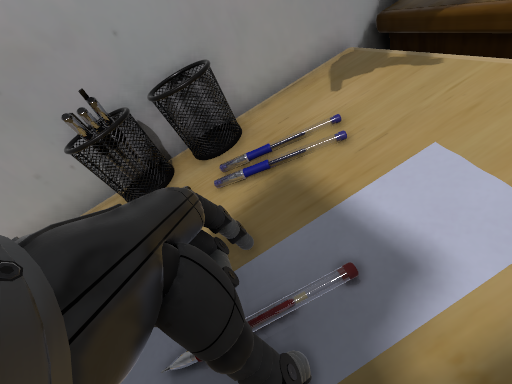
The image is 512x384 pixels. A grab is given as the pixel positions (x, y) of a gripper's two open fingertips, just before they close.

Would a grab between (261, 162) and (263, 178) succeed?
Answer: Yes

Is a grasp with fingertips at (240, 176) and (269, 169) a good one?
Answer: No

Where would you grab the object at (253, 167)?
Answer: [[236, 187], [241, 168]]

